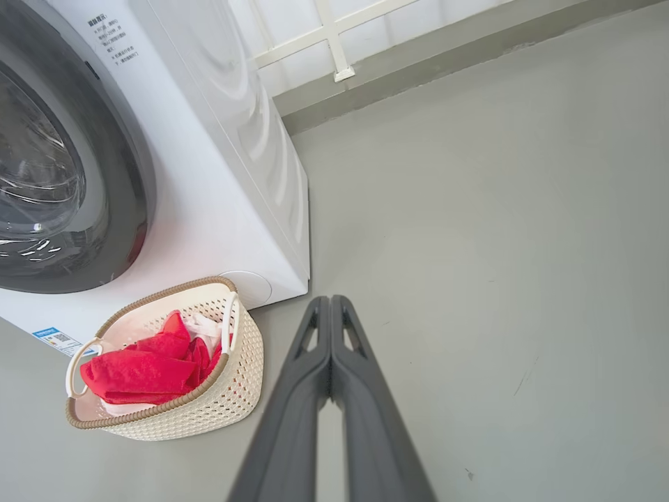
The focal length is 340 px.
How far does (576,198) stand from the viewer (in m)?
0.573

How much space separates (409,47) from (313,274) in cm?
91.4

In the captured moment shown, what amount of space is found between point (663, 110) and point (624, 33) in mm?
383

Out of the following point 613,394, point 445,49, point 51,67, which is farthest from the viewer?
point 445,49

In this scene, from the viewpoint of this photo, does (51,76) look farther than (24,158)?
No

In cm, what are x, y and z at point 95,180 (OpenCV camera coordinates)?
(-29.7, -8.7, 40.9)

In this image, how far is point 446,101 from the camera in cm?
95.4

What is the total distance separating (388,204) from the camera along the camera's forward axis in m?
0.741

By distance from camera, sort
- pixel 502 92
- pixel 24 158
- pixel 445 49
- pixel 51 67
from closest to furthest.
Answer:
pixel 51 67 → pixel 24 158 → pixel 502 92 → pixel 445 49

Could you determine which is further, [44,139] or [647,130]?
[647,130]

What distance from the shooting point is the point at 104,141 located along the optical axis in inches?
14.16

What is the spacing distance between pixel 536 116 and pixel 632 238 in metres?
0.384

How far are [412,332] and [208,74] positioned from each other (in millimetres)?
464

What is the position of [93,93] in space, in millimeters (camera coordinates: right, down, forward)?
(-244, -159, 329)

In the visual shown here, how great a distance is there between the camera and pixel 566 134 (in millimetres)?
684

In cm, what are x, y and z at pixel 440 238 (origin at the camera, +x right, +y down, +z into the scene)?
(18.8, -2.3, 62.2)

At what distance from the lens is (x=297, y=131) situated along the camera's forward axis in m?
1.158

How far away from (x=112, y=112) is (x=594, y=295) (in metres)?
0.621

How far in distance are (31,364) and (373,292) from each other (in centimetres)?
90.5

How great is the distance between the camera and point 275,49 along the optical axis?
110.0 centimetres

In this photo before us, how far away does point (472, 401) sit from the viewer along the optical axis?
1.390 ft

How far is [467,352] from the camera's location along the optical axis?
467mm

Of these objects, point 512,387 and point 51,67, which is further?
point 512,387
